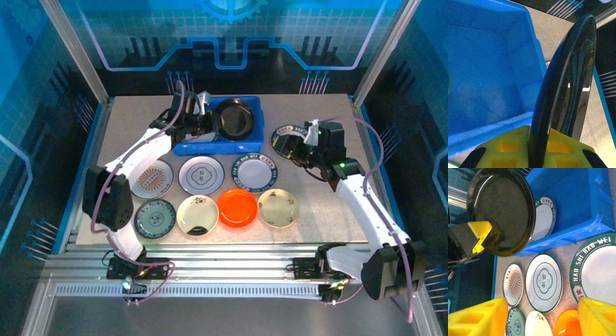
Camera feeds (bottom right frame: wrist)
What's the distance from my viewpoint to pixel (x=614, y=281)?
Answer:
259 mm
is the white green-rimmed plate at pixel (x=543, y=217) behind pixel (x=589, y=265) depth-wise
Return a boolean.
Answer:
true
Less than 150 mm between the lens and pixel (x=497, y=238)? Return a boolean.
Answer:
false
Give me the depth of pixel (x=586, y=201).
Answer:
340 mm
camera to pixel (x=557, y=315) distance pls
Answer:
375 mm
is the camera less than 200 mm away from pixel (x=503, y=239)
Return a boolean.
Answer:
false
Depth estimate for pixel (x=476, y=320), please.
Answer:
74 mm
